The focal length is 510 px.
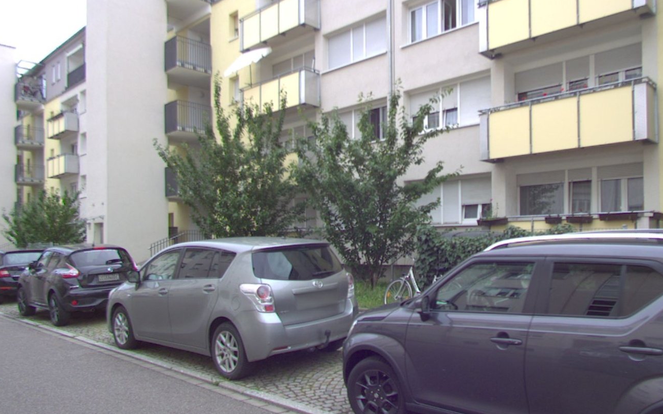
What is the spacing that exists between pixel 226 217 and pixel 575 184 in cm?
1002

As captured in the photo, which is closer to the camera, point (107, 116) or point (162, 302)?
point (162, 302)

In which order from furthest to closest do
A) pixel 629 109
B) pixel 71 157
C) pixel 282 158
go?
pixel 71 157, pixel 282 158, pixel 629 109

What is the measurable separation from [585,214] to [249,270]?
9.79 m

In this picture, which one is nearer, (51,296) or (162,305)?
(162,305)

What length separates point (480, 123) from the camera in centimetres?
1388

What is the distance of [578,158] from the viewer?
40.9 ft

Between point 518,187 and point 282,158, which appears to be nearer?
point 518,187

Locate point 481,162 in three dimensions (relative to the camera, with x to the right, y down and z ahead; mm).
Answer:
(4126, -1191, 13829)

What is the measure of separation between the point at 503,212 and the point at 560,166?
1.85m

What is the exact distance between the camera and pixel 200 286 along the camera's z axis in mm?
6369

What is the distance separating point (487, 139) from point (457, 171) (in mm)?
1692

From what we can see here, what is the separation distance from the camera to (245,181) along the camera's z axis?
1834 cm

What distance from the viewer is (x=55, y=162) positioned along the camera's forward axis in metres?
37.3

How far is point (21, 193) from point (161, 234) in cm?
2887

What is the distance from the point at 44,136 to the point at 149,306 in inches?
1576

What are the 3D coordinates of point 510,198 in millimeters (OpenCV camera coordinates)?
(4838, -228, 13473)

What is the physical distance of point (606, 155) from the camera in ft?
39.3

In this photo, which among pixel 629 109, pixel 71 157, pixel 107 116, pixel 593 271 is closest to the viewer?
pixel 593 271

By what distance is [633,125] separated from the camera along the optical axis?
1034 centimetres

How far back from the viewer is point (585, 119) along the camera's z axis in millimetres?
11062

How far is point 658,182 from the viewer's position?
10610 mm

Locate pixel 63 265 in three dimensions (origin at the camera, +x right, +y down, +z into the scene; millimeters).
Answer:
(-5312, 1150, 10765)
